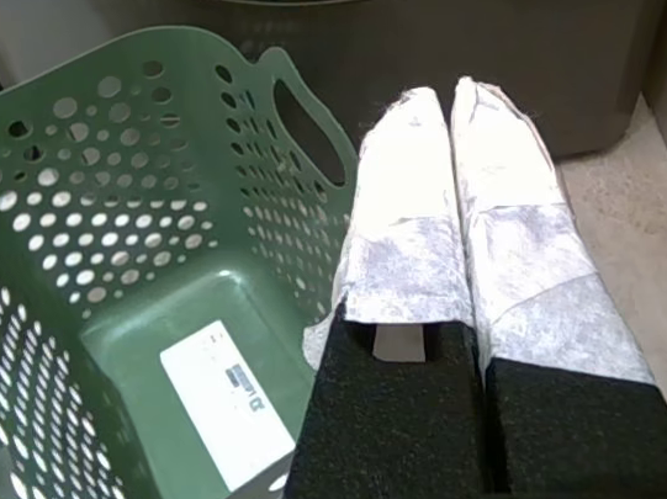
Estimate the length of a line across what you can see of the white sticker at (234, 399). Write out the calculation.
True size ≈ 6.9 cm
Endpoints: (192, 423), (260, 385)
Apparent size = sqrt((260 - 192)^2 + (423 - 385)^2) = 78 px
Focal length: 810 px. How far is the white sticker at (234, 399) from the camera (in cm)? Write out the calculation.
Depth = focal length * true size / apparent size = 810 * 6.9 / 78 = 71.7 cm
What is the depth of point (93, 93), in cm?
65.2
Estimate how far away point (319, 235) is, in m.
0.639
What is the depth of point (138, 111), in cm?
68.8
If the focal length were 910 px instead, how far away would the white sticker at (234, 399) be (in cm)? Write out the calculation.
Depth = focal length * true size / apparent size = 910 * 6.9 / 78 = 80.5 cm
